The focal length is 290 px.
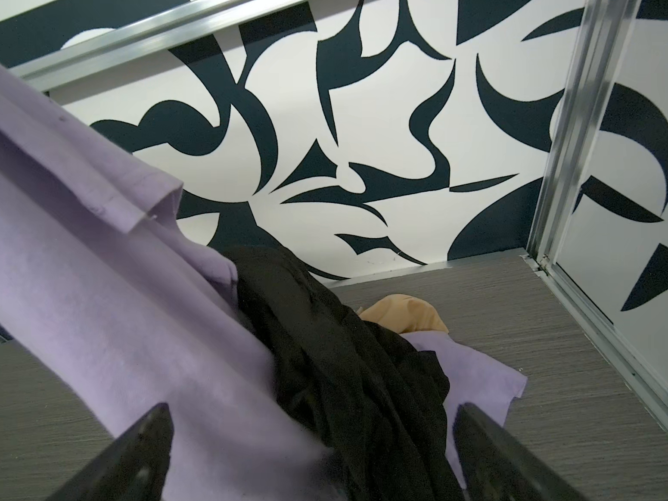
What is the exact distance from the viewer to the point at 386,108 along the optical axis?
413 mm

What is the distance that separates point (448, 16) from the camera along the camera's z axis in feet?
1.169

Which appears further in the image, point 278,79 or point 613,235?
point 613,235

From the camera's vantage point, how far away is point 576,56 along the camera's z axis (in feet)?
1.248

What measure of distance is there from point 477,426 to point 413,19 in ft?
1.360

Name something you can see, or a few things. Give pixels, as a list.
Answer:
- black cloth (323,349)

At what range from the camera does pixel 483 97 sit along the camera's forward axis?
1.345 ft

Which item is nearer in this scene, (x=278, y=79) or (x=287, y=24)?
(x=287, y=24)

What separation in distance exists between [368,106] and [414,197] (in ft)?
0.523

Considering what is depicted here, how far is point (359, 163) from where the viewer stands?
456mm

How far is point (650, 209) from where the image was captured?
1.165 feet

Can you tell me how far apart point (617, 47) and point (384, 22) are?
267 millimetres

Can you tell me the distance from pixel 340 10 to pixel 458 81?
17.4 centimetres

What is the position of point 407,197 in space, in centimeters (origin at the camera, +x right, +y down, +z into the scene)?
(11.9, -8.2, 49.1)

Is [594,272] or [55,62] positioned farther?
[594,272]

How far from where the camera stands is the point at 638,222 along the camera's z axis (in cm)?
37.2

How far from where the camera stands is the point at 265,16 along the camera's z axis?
0.344 metres

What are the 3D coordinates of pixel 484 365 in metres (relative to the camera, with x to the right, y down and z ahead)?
(0.178, 0.129, 0.355)
